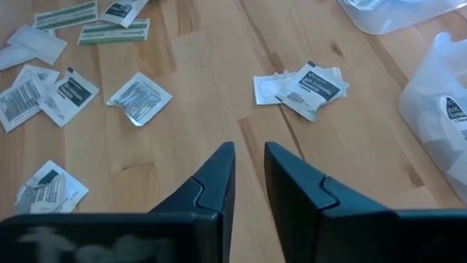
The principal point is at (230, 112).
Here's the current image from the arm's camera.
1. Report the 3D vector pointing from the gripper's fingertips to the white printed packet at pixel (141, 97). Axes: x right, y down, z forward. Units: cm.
[-10.4, -3.2, 18.3]
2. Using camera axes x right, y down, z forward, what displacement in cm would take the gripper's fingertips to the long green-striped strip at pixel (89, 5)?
[-19.9, -16.0, 25.8]
